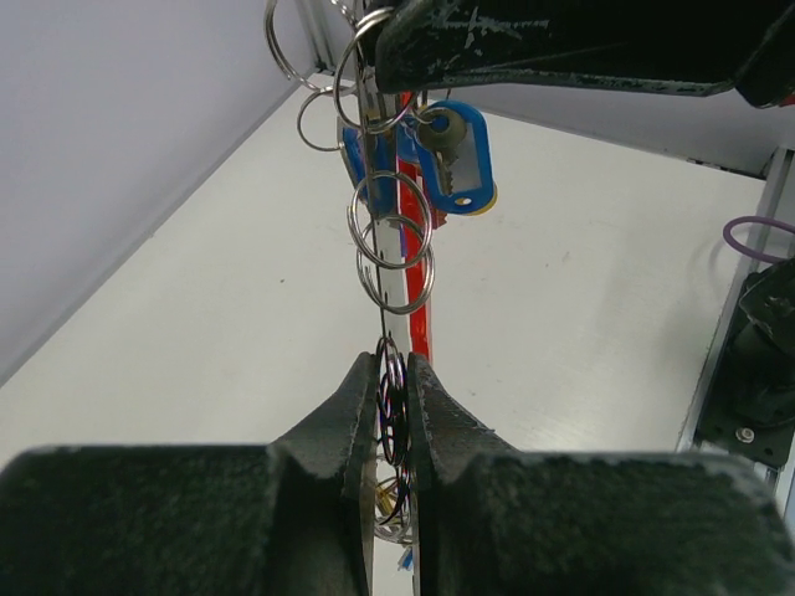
- Can I get the width of the blue-capped key at (454, 154)? Answer in centimetres. Leave out the unit.
= 1.7
- Tell me the actual length of the blue-capped key at (454, 154). Answer in centimetres. Leave out the unit.
= 2.8
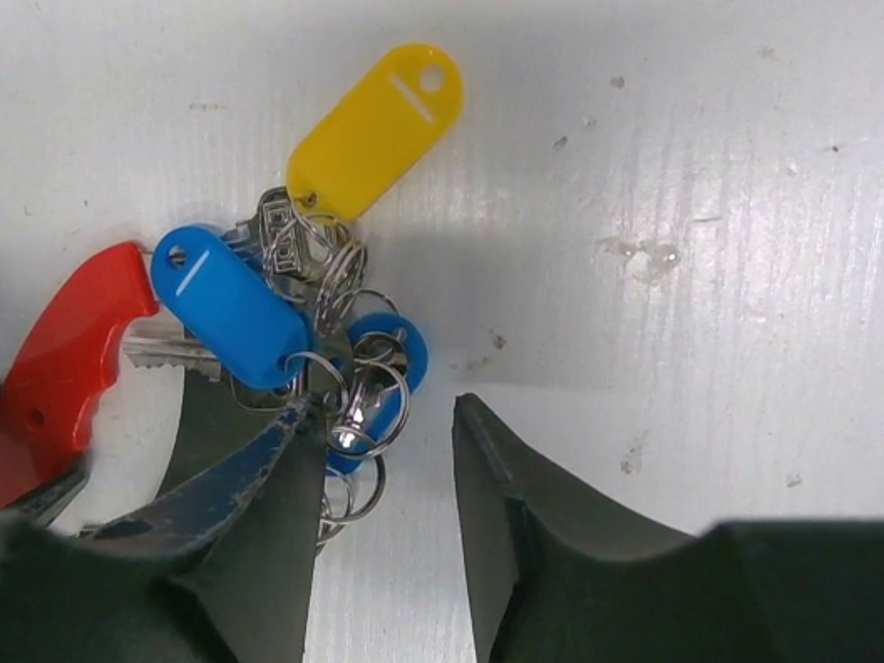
- Can I get the width of the blue key at (205, 285)? Answer in centimetres. Leave out the unit.
= 2.2
- Tell me the actual length of the yellow-capped key at (395, 114). Answer in centimetres. Leave out the unit.
= 4.8
